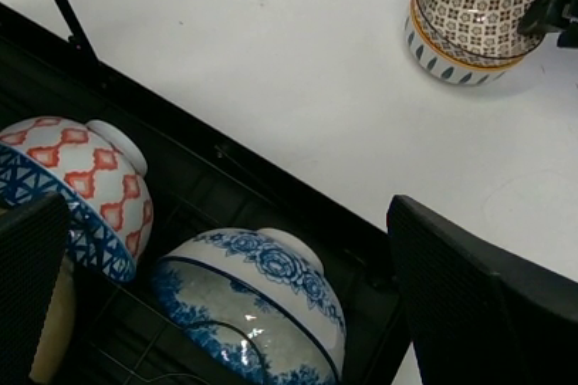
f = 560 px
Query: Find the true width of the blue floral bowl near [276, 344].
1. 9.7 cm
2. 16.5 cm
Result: 1
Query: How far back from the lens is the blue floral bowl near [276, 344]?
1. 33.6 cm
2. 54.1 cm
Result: 1
